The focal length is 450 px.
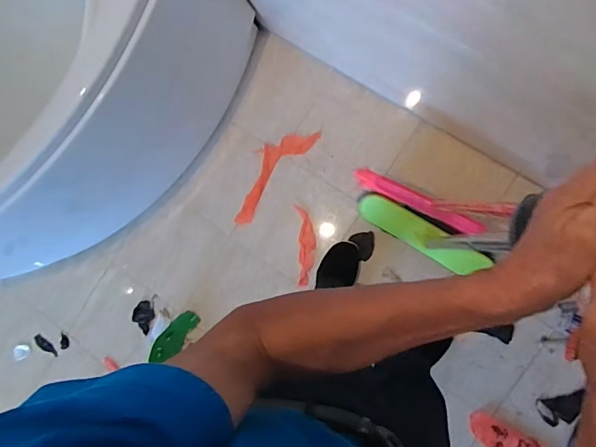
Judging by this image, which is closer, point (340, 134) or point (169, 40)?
point (169, 40)

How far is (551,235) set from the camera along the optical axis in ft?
0.920

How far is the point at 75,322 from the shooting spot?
136.0 centimetres

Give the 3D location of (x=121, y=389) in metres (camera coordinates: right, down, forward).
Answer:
(-0.101, 0.095, 0.262)

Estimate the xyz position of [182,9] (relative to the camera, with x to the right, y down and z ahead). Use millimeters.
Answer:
(-260, -484, 1034)

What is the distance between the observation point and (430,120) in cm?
125.5

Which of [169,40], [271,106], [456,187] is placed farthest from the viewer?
[271,106]

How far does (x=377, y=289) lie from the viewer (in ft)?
1.132

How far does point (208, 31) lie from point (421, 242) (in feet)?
2.485

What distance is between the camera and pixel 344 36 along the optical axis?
1138 millimetres

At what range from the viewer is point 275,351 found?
34.4cm

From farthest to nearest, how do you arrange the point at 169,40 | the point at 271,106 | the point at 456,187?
1. the point at 271,106
2. the point at 456,187
3. the point at 169,40

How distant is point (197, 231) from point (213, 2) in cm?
64.6

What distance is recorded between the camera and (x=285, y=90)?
138.3 cm

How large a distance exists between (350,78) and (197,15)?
480 millimetres

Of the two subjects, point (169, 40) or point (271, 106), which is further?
point (271, 106)

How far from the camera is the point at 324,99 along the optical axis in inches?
53.43

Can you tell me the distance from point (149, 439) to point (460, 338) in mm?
1124

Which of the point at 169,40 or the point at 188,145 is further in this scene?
the point at 188,145

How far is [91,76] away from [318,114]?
64.8cm

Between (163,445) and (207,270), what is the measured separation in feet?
3.834

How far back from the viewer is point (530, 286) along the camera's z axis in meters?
0.293

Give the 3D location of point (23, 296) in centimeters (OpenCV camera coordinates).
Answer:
(-81.6, 21.6, 136.7)
